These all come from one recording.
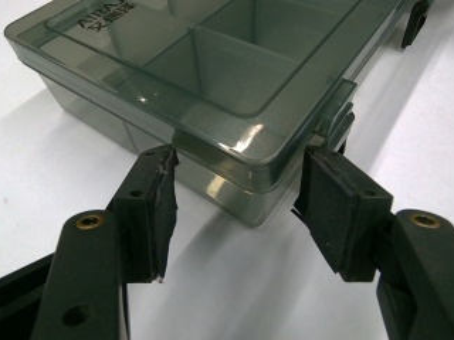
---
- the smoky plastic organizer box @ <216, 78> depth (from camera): 10 centimeters
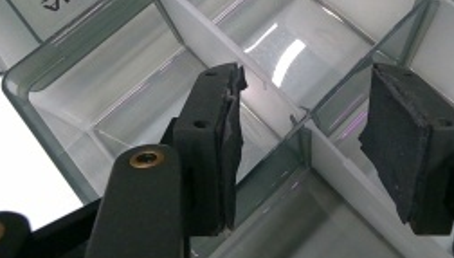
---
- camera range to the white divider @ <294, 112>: 9 centimeters
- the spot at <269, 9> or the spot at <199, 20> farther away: The spot at <269, 9>
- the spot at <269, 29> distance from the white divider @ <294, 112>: 7 centimeters
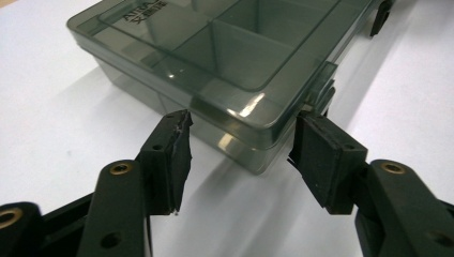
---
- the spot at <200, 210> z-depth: 11 centimeters
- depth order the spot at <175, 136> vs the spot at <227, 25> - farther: The spot at <227, 25>
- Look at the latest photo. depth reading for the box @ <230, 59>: 10 centimeters
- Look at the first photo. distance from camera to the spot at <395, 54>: 18 centimeters
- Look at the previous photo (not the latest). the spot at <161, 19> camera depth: 16 centimeters
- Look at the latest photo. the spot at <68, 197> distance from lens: 12 centimeters
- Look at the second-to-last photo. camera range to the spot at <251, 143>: 13 centimeters
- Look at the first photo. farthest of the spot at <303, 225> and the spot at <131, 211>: The spot at <303, 225>
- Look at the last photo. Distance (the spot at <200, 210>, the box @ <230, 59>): 7 centimeters
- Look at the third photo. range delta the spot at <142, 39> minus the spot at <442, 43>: -5 centimeters
